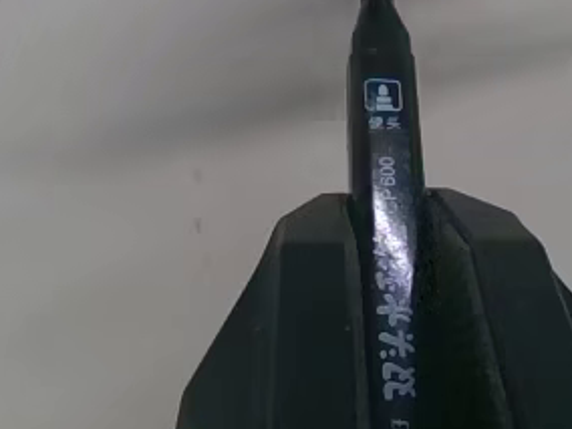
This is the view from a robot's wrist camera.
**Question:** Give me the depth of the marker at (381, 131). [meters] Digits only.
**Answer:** 0.094

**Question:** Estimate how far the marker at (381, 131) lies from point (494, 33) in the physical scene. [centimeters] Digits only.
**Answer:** 12.4

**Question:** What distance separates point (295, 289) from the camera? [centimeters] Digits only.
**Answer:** 7.3

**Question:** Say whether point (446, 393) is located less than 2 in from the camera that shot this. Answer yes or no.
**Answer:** No

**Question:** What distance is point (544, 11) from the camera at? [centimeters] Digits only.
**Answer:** 20.3

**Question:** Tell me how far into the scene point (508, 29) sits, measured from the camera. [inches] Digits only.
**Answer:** 8.0

